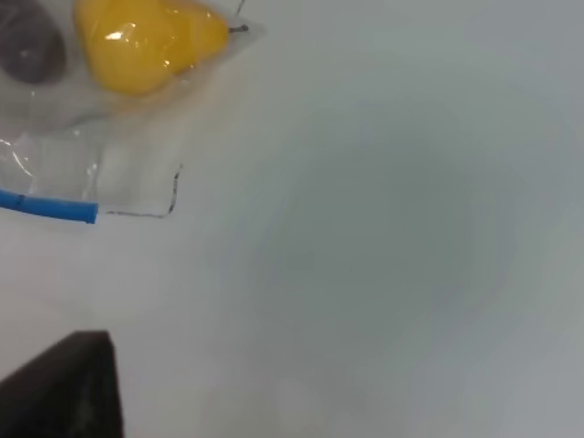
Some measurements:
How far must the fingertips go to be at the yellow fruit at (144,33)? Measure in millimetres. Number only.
417
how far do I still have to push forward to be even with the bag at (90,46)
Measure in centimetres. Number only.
38.4
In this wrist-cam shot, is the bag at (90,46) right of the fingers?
No.
